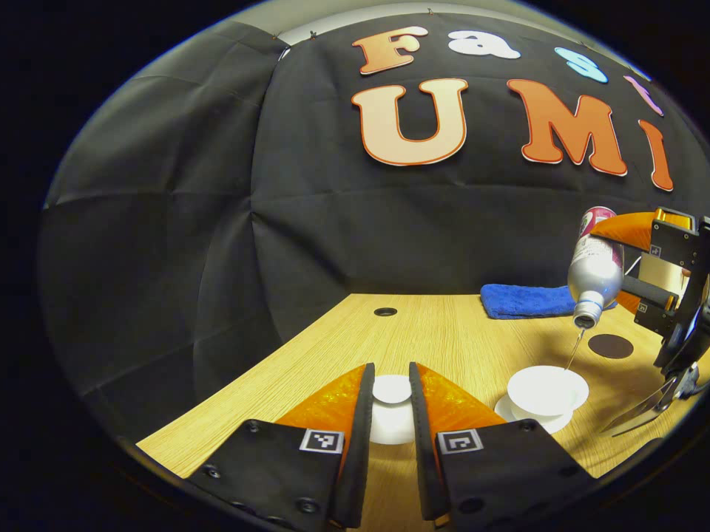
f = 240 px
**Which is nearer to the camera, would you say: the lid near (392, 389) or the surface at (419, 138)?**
the lid near (392, 389)

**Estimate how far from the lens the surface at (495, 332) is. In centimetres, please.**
approximately 38.3 centimetres

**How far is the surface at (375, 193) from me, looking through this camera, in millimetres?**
approximately 598 millimetres

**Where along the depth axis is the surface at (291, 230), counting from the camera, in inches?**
approximately 26.3 inches

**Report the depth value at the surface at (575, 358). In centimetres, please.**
approximately 21.2 centimetres

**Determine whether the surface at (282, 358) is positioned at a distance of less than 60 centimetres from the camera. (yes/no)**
yes

